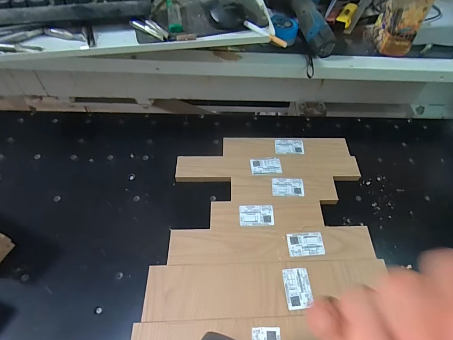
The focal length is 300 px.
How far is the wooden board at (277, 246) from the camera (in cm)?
50.1
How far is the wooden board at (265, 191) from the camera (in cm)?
57.1
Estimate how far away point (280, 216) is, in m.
0.529
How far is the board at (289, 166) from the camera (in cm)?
59.8
